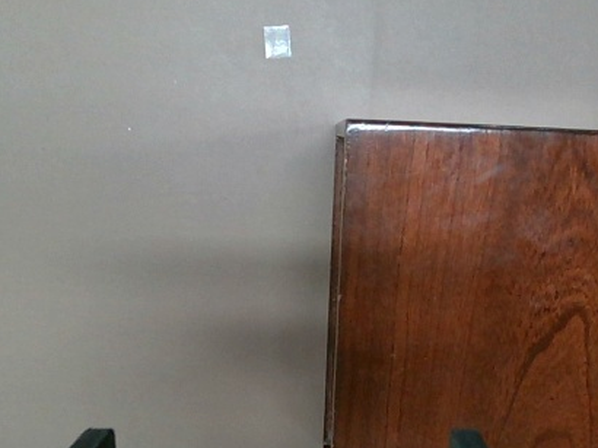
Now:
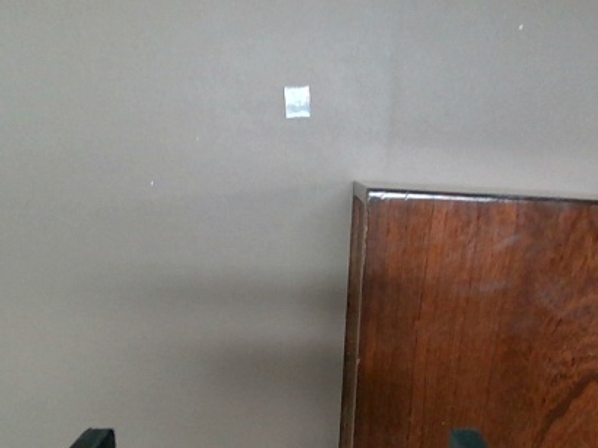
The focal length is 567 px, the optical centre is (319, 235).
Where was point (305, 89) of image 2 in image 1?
[285, 29]
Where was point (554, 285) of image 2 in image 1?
[538, 217]
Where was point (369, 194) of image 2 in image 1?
[349, 126]
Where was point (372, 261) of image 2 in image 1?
[352, 195]
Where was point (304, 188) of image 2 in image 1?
[286, 133]
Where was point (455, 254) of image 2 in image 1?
[437, 186]
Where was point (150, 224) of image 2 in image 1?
[129, 171]
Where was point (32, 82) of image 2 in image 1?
[0, 24]
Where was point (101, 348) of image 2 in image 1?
[83, 298]
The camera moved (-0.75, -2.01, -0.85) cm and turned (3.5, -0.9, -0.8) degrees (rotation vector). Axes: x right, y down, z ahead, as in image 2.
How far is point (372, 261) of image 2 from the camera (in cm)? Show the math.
In image 1: (352, 195)
Lens distortion: small
Corrected for the turn = (352, 195) rotated by (-3.5, 0.9, 0.8) degrees = (361, 230)
Parallax in y = 230 - 261 = -31 px
Pixels from centre = 230 - 235 = -5 px
Depth = (focal length * move down - pixels from centre * move ahead) / parallax = (567 * (-2.01) - (-5) * (-0.85)) / (-31) = (-1139.67 - 4.25) / (-31) = -1143.92 / (-31) = 36.9 cm
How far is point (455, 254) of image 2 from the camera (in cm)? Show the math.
In image 1: (437, 186)
Lens distortion: small
Corrected for the turn = (437, 186) rotated by (-3.5, 0.9, 0.8) degrees = (446, 222)
Parallax in y = 222 - 254 = -32 px
Pixels from centre = 222 - 235 = -13 px
Depth = (focal length * move down - pixels from centre * move ahead) / parallax = (567 * (-2.01) - (-13) * (-0.85)) / (-32) = (-1139.67 - 11.05) / (-32) = -1150.72 / (-32) = 36.0 cm
